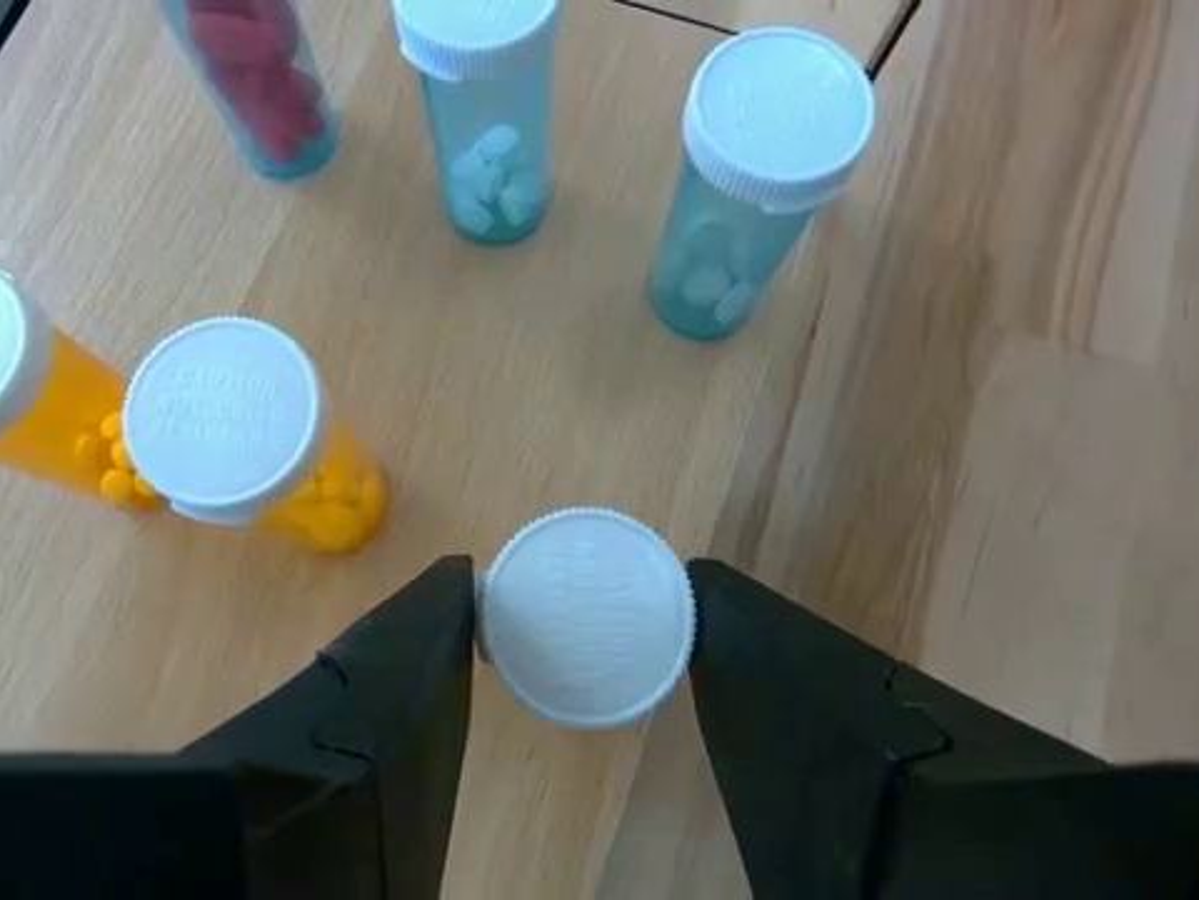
Before I pick it up, is the white-capped bottle located at (x=583, y=616) wider than 14 millimeters?
A) Yes
B) No
A

which is nearer, the shelf located at (x=915, y=328) or the white-capped bottle located at (x=583, y=616)
A) the white-capped bottle
B) the shelf
A

